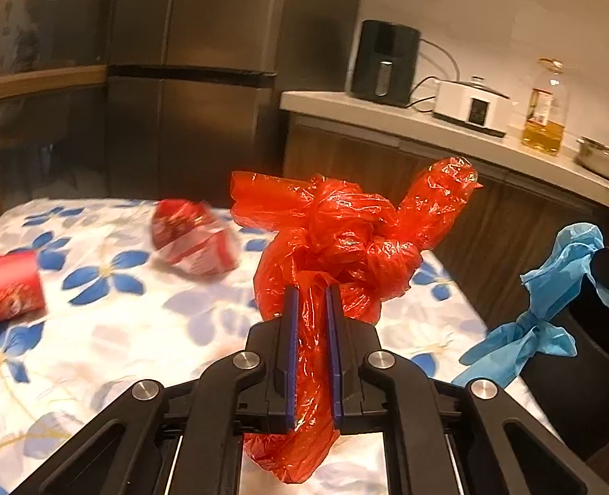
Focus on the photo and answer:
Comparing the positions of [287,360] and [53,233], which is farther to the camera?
[53,233]

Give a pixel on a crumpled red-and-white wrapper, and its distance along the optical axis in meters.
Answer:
[194, 238], 0.310 meters

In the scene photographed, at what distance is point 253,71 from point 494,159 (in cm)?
63.8

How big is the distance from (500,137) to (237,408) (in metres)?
1.128

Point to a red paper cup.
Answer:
[1, 289]

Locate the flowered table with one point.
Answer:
(46,375)

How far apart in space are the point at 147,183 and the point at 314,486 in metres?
1.088

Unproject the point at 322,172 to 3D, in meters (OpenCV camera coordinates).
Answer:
(0.050, -0.208, 0.913)

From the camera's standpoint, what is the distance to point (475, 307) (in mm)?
886

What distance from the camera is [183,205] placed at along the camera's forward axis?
12.84 inches

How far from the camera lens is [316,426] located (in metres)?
0.095

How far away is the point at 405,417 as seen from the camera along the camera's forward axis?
60 millimetres

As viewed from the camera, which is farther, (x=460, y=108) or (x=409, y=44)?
(x=409, y=44)

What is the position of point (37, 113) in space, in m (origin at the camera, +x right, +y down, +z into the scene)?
(-0.948, -0.439, 0.810)

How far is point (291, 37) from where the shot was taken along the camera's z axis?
0.773 metres

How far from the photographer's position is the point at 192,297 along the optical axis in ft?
1.023

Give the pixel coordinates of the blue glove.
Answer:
(545, 289)

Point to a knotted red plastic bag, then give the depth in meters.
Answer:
(347, 235), 0.128 meters

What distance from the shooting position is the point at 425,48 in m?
1.075

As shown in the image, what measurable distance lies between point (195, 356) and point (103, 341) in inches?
3.28

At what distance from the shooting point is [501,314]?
0.860 metres

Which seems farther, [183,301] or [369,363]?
[183,301]
